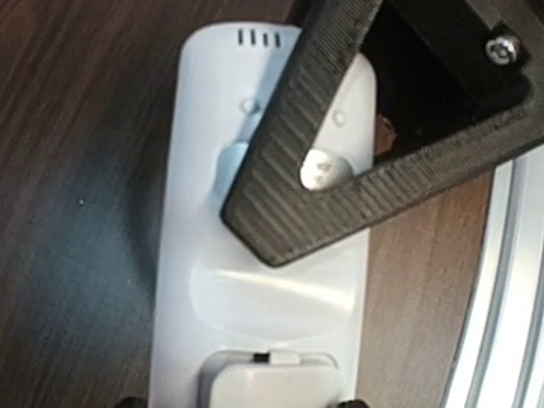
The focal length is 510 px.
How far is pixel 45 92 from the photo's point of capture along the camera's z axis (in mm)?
232

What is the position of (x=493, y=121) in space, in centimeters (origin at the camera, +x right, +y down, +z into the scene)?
(4.3, -1.5, 9.1)

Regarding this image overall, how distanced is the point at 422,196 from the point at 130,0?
22.3 centimetres

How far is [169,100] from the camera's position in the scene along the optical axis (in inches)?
9.57

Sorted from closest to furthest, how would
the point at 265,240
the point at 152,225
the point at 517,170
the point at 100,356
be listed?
the point at 265,240 → the point at 100,356 → the point at 152,225 → the point at 517,170

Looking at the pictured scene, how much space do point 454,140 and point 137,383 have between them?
17.0 centimetres

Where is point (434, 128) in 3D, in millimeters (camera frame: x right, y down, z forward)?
(43, -19, 128)

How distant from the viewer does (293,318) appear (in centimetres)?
9.6

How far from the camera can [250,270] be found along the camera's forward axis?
0.095 meters

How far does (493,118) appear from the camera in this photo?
0.300 feet

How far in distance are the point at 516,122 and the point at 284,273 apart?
5.4 centimetres

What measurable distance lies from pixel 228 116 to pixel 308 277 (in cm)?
3.5

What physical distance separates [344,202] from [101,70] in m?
0.192

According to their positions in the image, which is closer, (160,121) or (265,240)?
(265,240)

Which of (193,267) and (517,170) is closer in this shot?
(193,267)

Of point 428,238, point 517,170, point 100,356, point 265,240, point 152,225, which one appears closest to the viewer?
point 265,240

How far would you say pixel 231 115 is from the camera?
0.097 meters

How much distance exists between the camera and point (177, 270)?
0.315 ft

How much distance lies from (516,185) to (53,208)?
0.805 feet

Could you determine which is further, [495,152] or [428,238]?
[428,238]

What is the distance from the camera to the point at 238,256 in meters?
0.094

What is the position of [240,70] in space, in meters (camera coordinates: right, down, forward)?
(-0.006, -0.027, 0.098)

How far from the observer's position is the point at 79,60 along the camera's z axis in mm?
240
